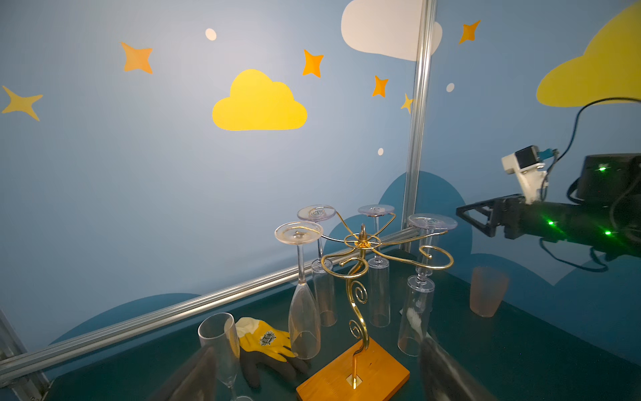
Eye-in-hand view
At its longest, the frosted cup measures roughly 0.129 m.
